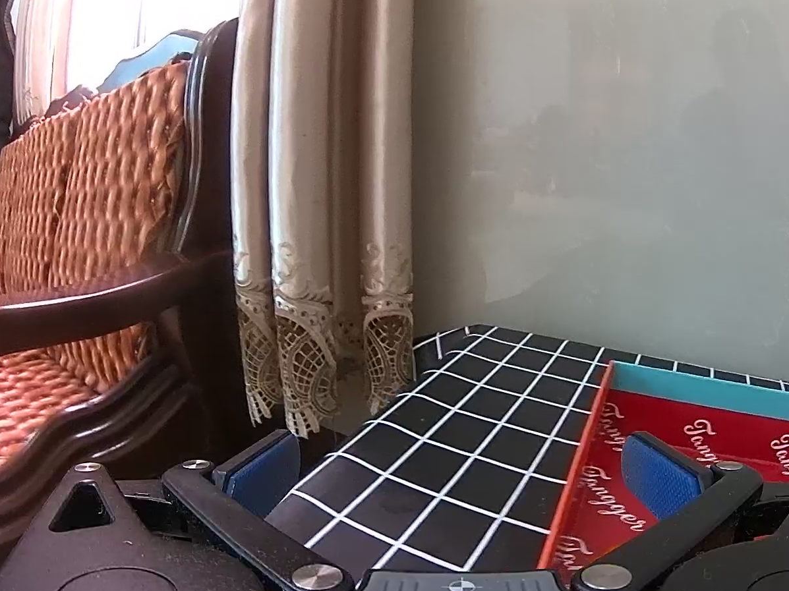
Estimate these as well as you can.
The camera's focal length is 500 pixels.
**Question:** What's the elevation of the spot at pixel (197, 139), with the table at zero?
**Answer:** Its height is 20.7 cm.

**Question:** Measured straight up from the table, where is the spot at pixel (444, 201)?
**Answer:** Its height is 12.3 cm.

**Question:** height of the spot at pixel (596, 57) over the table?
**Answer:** Its height is 29.9 cm.

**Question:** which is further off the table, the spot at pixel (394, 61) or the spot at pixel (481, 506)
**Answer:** It's the spot at pixel (394, 61).

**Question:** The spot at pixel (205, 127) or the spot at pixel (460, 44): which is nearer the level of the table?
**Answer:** The spot at pixel (205, 127) is lower.

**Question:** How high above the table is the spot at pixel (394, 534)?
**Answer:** Its height is 0.0 cm.

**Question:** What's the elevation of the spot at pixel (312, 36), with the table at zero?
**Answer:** It's 30.7 cm up.

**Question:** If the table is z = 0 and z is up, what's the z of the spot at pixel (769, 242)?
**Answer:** Its height is 13.0 cm.

